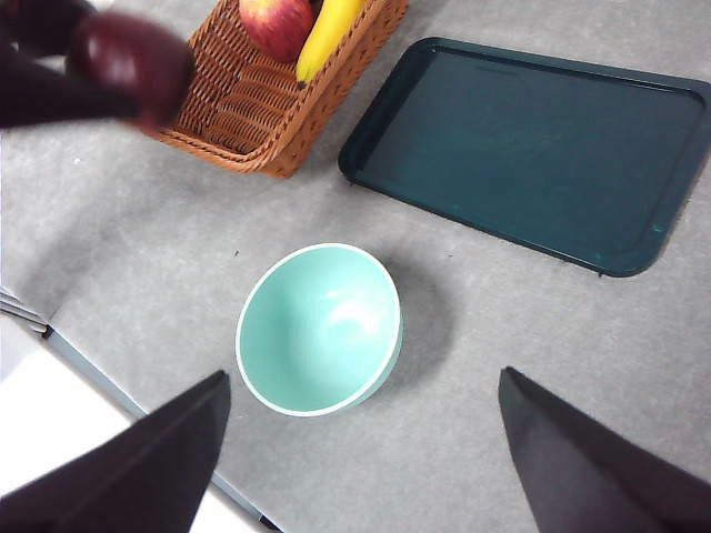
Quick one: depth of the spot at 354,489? About 33.4 centimeters
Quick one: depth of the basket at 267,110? About 51.4 centimeters
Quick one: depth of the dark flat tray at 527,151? About 39.1 centimeters
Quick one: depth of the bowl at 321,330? About 38.6 centimeters
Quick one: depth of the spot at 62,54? About 23.5 centimeters
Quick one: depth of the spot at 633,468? About 7.7 centimeters
